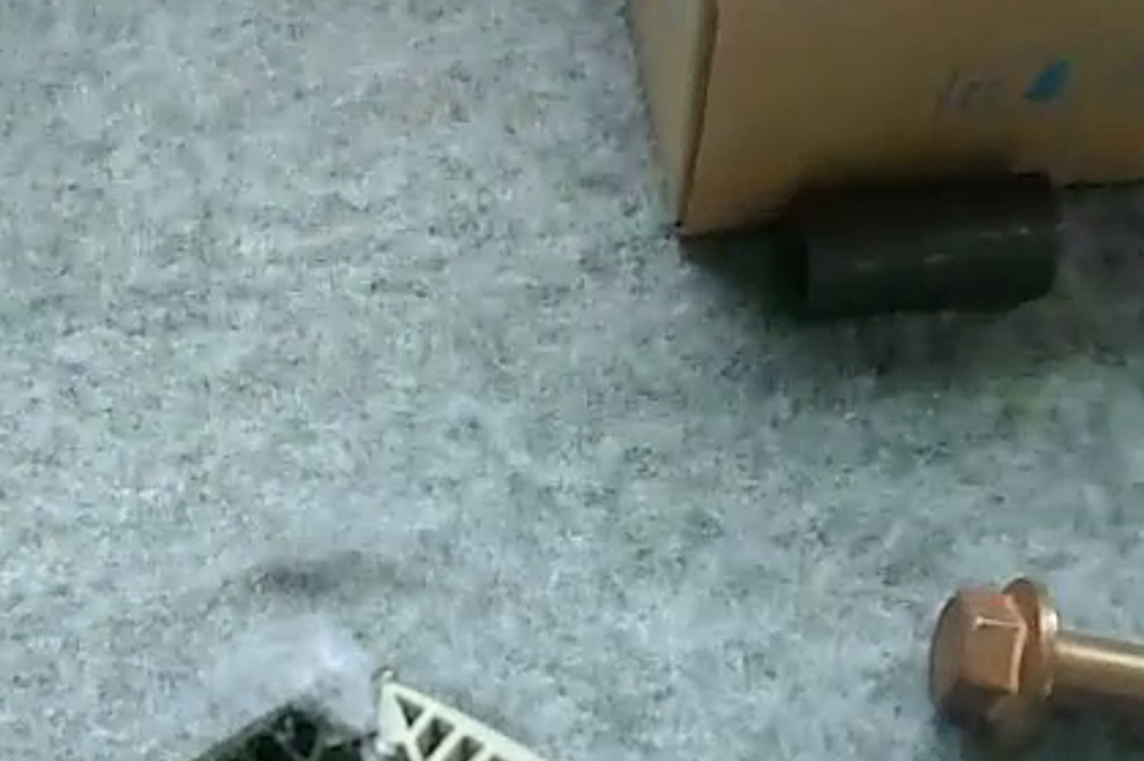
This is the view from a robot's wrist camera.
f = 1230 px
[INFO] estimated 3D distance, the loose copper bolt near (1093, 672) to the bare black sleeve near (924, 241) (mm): 61
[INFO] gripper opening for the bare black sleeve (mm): 18
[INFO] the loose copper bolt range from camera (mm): 148
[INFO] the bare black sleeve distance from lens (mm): 169
